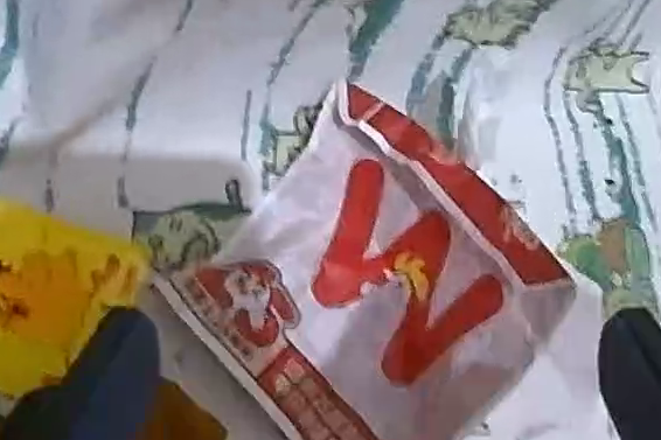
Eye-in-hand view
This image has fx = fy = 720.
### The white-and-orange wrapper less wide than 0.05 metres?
no

